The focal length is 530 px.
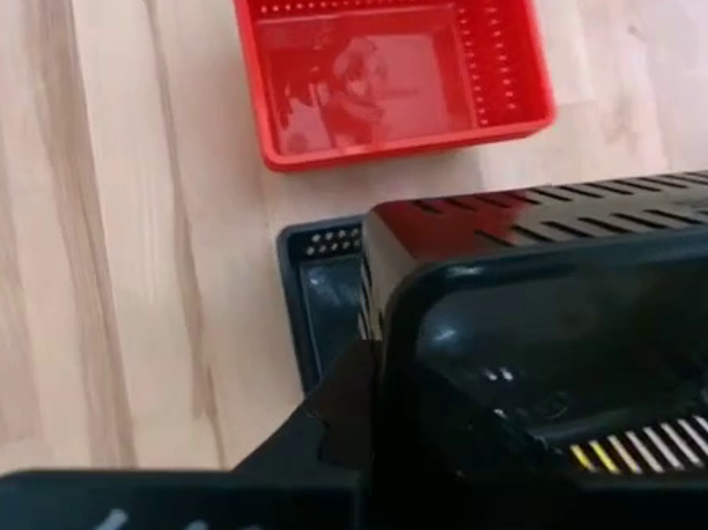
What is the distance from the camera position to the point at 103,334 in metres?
0.282

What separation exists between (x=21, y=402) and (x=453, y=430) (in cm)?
28.3

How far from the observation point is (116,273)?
28.6cm

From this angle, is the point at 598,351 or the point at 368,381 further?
the point at 598,351

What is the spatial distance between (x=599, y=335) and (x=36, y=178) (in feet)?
0.934

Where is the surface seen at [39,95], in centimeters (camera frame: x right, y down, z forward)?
(-17.6, -9.5, 28.3)

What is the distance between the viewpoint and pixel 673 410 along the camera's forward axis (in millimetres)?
188

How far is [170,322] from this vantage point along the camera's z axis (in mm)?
291

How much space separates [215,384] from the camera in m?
0.294

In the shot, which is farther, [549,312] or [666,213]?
[549,312]

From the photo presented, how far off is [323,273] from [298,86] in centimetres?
11.2

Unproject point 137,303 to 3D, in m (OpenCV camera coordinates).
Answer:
(-0.122, 0.022, 0.287)

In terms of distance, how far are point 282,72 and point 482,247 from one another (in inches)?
10.12

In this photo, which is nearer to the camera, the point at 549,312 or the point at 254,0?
the point at 549,312

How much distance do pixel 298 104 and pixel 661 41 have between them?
26.5 centimetres

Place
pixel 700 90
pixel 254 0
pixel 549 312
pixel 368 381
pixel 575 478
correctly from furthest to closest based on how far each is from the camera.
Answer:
pixel 700 90 → pixel 254 0 → pixel 549 312 → pixel 368 381 → pixel 575 478

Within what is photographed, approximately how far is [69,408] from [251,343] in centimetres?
10.5

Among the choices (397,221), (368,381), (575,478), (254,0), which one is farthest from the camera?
(254,0)

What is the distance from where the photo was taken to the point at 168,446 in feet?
0.938

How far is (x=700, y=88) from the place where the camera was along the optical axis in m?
0.387

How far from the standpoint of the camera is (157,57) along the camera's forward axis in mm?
300

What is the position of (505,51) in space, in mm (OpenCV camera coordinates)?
(83, -118, 297)

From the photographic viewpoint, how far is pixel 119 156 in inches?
11.45
